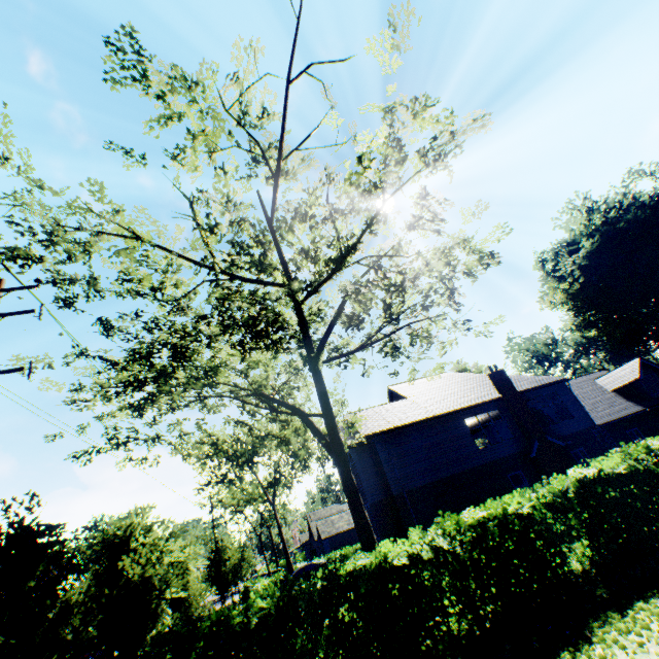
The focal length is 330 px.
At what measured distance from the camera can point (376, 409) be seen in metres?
23.1

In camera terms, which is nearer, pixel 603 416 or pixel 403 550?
pixel 403 550

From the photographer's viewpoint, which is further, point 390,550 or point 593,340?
point 593,340

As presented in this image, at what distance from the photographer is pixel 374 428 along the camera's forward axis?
20.1 metres

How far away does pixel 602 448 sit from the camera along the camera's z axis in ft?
70.0

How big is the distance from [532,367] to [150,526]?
263 ft

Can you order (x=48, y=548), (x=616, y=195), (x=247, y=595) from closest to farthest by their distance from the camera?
(x=48, y=548) → (x=247, y=595) → (x=616, y=195)

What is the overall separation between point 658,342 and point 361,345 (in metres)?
57.0

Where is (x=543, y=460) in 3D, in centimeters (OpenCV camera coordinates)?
(1278, 785, 1970)

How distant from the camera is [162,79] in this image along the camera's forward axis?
294 inches

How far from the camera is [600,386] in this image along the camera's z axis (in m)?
27.8

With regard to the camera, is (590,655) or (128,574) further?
(128,574)

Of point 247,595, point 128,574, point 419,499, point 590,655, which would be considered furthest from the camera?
point 247,595

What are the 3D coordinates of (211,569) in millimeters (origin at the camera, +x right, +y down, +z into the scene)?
(-11976, 24422, 33469)

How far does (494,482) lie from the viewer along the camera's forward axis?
756 inches

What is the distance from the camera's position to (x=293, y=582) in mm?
7859

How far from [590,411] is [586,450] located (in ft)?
13.5

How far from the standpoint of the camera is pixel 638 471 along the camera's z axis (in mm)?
10352

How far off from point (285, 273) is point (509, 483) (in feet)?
60.9

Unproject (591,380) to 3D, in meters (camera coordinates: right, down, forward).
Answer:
(23.31, 4.53, 29.31)

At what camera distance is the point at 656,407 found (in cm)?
2316

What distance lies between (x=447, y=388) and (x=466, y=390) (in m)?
1.45

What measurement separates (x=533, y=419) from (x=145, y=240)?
76.5 ft
